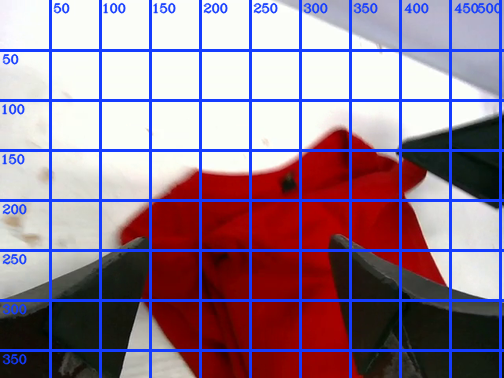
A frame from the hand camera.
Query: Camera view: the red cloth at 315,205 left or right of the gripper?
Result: right
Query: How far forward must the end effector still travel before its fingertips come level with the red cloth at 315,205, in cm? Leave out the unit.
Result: 6.1
